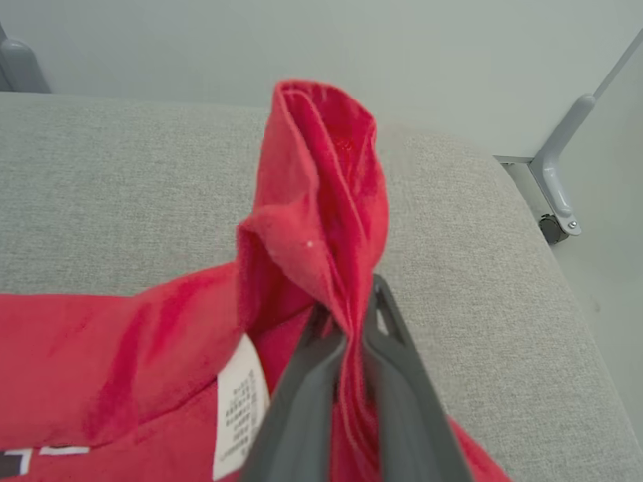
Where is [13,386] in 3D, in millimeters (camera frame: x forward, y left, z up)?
(166, 133, -63)

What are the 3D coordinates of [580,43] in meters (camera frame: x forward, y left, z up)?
(0.623, -0.427, 0.326)

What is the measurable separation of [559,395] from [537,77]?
24.86 inches

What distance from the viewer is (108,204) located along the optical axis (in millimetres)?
245

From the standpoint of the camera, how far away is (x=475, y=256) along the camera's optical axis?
0.905 feet

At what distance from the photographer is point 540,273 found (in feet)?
0.930

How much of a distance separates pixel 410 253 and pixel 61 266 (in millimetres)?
207

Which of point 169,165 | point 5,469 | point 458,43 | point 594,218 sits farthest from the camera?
point 594,218

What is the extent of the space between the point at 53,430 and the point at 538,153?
912 mm

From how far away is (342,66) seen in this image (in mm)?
627

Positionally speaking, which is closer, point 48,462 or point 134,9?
point 48,462

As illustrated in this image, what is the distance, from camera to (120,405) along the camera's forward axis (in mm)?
167

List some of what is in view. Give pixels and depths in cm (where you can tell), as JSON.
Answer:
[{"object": "garment", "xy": [317, 193]}, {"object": "metal frame leg", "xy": [555, 201], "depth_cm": 81.1}, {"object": "white care label", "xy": [238, 414]}]

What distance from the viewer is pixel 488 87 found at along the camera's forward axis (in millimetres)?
680

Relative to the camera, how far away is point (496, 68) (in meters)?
0.651

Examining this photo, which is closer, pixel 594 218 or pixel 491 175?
pixel 491 175

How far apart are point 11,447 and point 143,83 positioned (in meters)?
0.591

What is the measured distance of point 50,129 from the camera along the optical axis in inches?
11.08
